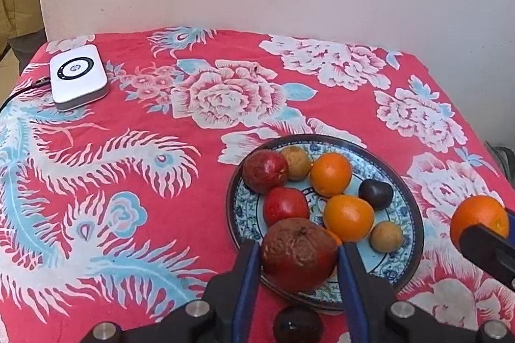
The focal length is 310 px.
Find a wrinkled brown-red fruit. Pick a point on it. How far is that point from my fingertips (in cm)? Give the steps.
Where the fingertips would meet: at (294, 251), depth: about 13.1 cm
Wrinkled brown-red fruit: at (300, 255), depth: about 10.9 cm
Forward = object depth - fingertip depth = 10.9 - 13.1 = -2.2 cm
Right of the fingertips: about 0.2 cm
Down from the fingertips: about -0.4 cm
Total distance = sqrt(forward^2 + right^2 + down^2) = sqrt((-2.2)^2 + 0.2^2 + (-0.4)^2) = 2.2 cm
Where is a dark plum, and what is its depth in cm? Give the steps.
Location: (376, 193)
Opposite edges: (362, 180), (390, 204)
Apparent size = sqrt((390 - 362)^2 + (204 - 180)^2) = 37 px
Actual size: about 2.9 cm
Distance from the camera = focal length * actual size / apparent size = 310 * 2.9 / 37 = 24.3 cm
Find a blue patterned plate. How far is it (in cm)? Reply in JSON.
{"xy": [408, 228], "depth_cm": 23.0}
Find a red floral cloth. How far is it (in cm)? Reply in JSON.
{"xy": [105, 178], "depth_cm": 20.4}
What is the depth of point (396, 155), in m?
0.30
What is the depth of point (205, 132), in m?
0.26
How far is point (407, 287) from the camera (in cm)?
20.6
